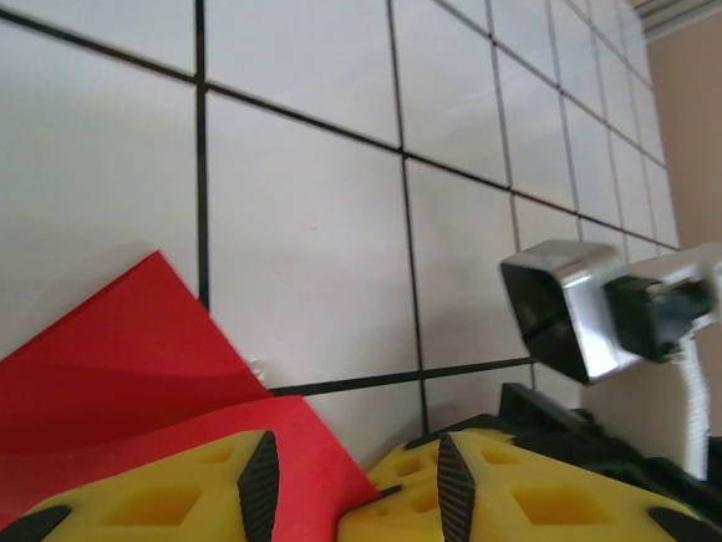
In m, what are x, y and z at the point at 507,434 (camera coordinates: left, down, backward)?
(-0.052, 0.058, -0.175)

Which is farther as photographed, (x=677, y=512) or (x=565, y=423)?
(x=565, y=423)

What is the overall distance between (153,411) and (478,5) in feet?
0.977

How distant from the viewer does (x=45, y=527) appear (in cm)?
5.8

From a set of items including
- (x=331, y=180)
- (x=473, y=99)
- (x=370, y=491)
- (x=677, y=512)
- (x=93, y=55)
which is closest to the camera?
(x=677, y=512)

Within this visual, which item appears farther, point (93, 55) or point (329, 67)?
point (329, 67)

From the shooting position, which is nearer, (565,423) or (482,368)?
(565,423)

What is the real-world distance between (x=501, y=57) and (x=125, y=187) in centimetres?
26.6

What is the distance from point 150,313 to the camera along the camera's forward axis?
13.3cm

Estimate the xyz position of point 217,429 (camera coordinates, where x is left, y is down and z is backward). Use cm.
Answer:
(4.1, 4.5, -13.9)

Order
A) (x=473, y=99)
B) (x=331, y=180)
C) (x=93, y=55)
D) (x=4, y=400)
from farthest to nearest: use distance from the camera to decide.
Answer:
(x=473, y=99)
(x=331, y=180)
(x=93, y=55)
(x=4, y=400)

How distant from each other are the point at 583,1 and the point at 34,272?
20.36 inches

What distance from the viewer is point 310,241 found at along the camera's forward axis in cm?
17.9

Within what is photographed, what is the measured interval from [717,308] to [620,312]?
0.098ft

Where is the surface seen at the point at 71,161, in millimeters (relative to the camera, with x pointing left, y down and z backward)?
(75, -29, -126)

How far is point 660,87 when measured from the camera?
2.155ft

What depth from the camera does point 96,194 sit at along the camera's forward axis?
12.9 centimetres

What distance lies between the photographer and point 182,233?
0.145 metres

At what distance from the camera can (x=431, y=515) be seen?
0.467 feet

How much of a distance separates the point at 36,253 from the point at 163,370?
43 mm

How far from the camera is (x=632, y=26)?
58.9 cm

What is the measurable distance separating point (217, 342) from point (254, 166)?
0.061 m

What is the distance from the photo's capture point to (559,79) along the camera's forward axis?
0.387 meters
